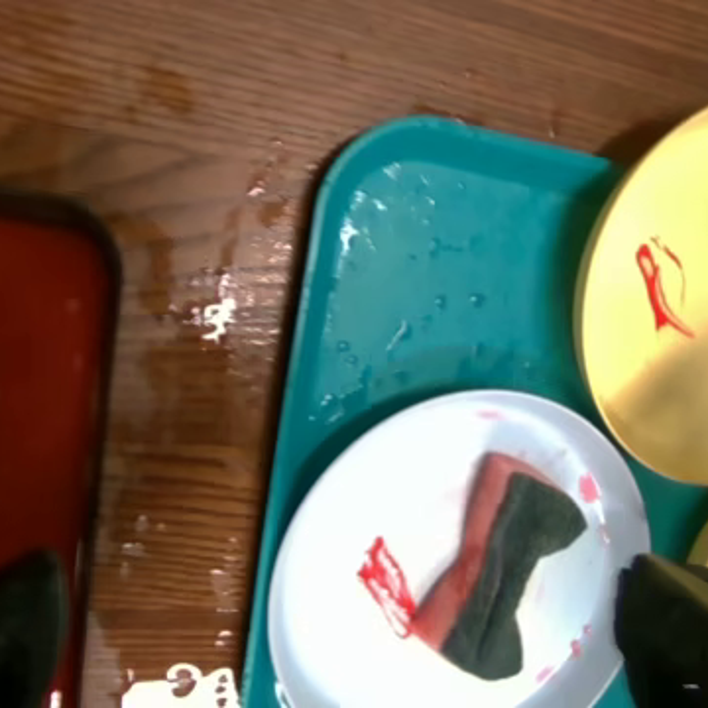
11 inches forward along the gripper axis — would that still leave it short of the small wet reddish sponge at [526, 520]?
no

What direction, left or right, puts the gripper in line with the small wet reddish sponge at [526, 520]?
right

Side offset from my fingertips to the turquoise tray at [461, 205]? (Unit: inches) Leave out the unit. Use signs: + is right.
2.1

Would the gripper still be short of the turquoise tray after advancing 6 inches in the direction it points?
yes

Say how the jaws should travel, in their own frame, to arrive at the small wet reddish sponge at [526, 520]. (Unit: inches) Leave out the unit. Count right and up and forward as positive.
[3.2, -4.6, 5.9]

